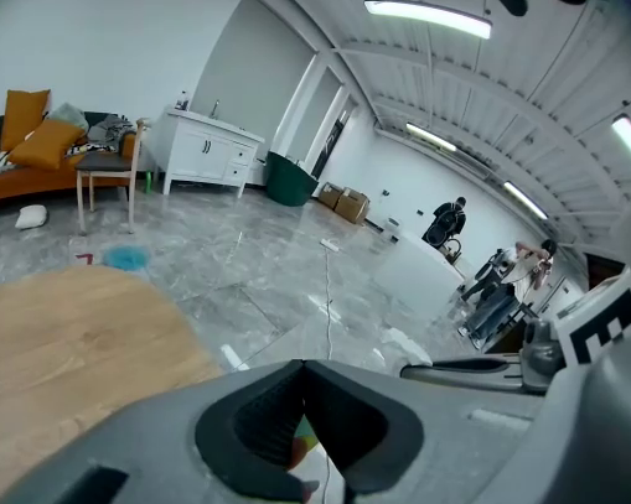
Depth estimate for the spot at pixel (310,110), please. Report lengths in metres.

3.01 m.

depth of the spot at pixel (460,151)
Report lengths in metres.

3.38 m.

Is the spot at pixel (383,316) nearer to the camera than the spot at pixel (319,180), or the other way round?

The spot at pixel (383,316).

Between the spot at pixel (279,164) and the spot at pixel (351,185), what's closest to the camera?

The spot at pixel (279,164).

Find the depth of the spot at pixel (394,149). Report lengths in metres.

4.81 m.

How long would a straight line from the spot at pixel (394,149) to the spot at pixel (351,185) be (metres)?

1.62 m.

